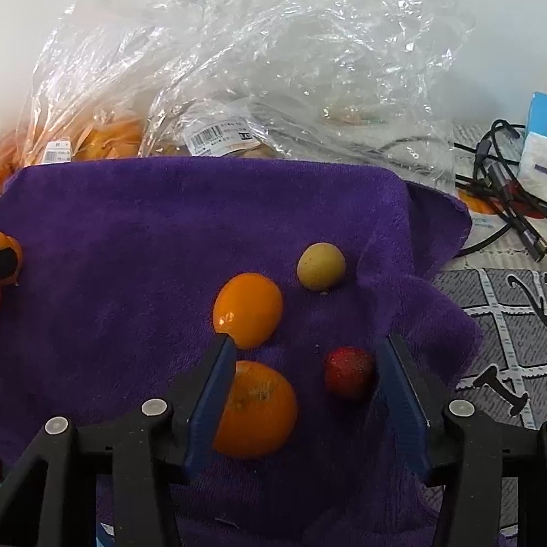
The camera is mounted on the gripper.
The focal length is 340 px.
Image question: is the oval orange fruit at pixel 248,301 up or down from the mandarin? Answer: up
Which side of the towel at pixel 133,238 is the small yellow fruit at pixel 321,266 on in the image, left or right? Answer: right
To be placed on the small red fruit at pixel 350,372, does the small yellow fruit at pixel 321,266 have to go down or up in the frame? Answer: down
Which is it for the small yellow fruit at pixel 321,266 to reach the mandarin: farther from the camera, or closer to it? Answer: closer
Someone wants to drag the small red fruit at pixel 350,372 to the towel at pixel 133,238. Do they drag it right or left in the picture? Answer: left
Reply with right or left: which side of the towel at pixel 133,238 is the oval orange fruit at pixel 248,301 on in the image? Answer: right
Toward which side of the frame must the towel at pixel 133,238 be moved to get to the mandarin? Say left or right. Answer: right
